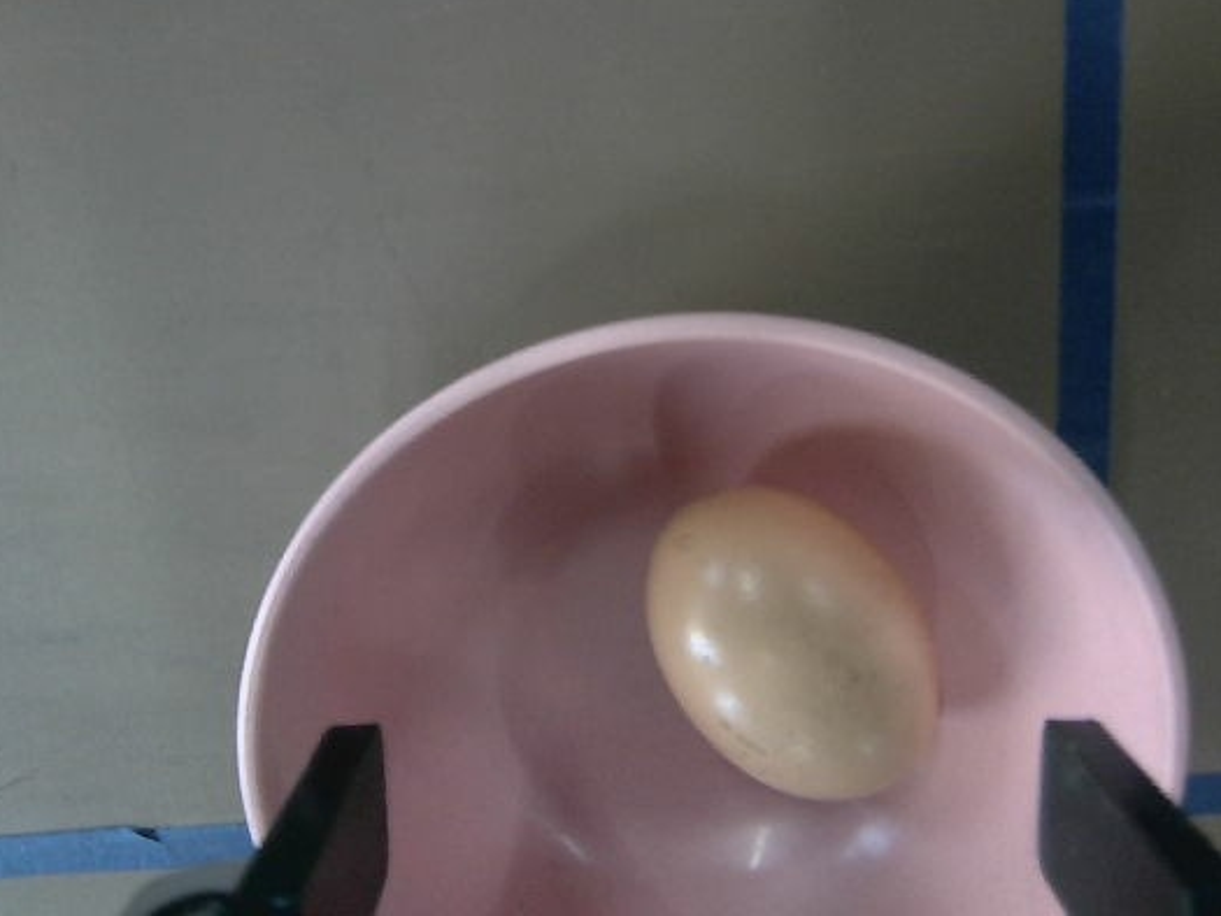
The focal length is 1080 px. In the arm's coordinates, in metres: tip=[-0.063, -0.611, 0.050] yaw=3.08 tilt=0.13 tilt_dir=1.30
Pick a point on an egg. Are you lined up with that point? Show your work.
Egg: at (789, 631)
Going straight down, the gripper lands at: (701, 702)
Error right in the image ≈ 0.014 m
Error up in the image ≈ 0.012 m
Image right, in the arm's axes = (cos(yaw), sin(yaw)) = (cos(3.08), sin(3.08)) = (-0.998, 0.062)
Image up, in the arm's axes = (-sin(yaw), cos(yaw)) = (-0.062, -0.998)
Move = error right × image right + error up × image up = 0.014 × (-0.998, 0.062) + 0.012 × (-0.062, -0.998) = (-0.015, -0.011) m
New position = tip + move = (-0.063, -0.611) + (-0.015, -0.011) = (-0.078, -0.622) m
Length of the move = √((-0.015)² + (-0.011)²) = 0.019 m
Lined up (within 0.02 m)? 0.019 < 0.02, so yes
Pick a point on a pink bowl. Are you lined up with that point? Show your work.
Pink bowl: at (454, 600)
Going straight down, the gripper lands at: (701, 702)
Error right in the image ≈ -0.043 m
Error up in the image ≈ 0.009 m
Image right, in the arm's axes = (cos(yaw), sin(yaw)) = (cos(3.08), sin(3.08)) = (-0.998, 0.062)
Image up, in the arm's axes = (-sin(yaw), cos(yaw)) = (-0.062, -0.998)
Move = error right × image right + error up × image up = -0.043 × (-0.998, 0.062) + 0.009 × (-0.062, -0.998) = (0.042, -0.012) m
New position = tip + move = (-0.063, -0.611) + (0.042, -0.012) = (-0.021, -0.623) m
Length of the move = √(0.042² + (-0.012)²) = 0.044 m
Lined up (within 0.02 m)? 0.044 ≥ 0.02, so no
